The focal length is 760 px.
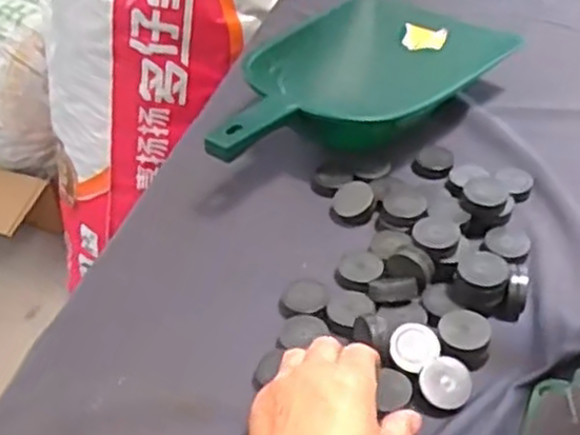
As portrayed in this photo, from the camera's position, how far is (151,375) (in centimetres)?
49.1

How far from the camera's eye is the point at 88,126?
102.0 centimetres

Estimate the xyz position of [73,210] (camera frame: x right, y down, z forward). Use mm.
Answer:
(-326, -11, 1131)

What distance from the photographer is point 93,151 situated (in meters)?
1.04

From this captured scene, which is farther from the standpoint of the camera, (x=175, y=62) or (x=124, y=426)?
(x=175, y=62)

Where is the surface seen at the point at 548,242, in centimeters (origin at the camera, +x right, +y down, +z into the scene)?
(19.7, 1.9, 59.3)

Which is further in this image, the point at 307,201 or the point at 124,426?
the point at 307,201

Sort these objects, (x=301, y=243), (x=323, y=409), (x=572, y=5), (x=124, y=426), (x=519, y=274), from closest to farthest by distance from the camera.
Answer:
(x=323, y=409) → (x=124, y=426) → (x=519, y=274) → (x=301, y=243) → (x=572, y=5)

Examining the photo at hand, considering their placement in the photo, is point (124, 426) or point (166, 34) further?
point (166, 34)

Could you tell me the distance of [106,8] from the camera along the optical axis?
3.042 feet

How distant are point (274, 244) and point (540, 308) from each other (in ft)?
0.65

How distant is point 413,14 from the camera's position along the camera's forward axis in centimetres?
79.6

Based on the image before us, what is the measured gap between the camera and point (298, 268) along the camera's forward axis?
0.58 metres

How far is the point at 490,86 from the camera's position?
0.76 meters

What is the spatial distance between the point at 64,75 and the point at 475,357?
70.3 cm

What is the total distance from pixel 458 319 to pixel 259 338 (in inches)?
5.22

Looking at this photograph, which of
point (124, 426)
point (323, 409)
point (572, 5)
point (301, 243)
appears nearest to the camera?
point (323, 409)

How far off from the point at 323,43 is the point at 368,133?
0.14 meters

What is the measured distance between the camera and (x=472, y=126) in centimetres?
70.1

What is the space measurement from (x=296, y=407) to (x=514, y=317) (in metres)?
0.20

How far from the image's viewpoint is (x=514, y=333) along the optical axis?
0.53 m

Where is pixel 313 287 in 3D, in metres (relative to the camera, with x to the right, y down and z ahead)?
(0.016, 0.050, 0.544)

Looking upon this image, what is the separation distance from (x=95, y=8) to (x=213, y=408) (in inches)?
24.02
